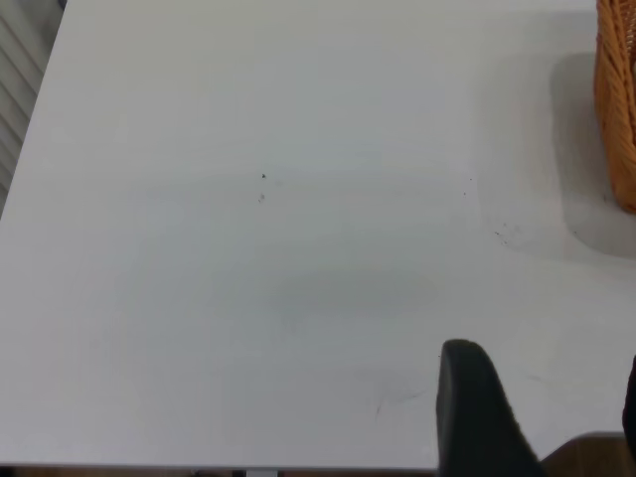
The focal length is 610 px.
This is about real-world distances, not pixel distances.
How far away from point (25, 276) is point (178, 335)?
5.20 inches

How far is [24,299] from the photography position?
456 millimetres

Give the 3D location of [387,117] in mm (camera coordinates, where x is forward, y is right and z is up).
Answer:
(523, 54, 110)

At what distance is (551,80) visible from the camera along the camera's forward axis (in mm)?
535

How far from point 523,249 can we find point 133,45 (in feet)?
1.31

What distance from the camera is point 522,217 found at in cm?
47.2

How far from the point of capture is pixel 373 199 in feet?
1.59

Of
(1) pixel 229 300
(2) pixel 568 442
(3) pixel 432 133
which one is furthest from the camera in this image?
(3) pixel 432 133

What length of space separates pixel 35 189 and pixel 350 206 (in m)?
0.26

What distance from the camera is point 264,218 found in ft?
1.58

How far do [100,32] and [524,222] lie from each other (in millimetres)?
431

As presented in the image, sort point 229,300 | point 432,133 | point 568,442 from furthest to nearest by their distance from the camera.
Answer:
point 432,133
point 229,300
point 568,442

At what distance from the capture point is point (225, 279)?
456 mm

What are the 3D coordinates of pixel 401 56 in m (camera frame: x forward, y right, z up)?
(0.555, 0.070, 0.172)

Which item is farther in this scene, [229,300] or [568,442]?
[229,300]

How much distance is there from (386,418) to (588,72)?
14.00 inches

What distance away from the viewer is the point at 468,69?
0.55 metres

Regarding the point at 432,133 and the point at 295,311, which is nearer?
the point at 295,311

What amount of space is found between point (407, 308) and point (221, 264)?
0.14 m

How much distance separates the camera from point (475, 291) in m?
0.44

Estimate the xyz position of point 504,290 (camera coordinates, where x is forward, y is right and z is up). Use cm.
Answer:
(44.2, 13.0, -3.3)

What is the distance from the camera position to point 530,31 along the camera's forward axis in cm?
56.3
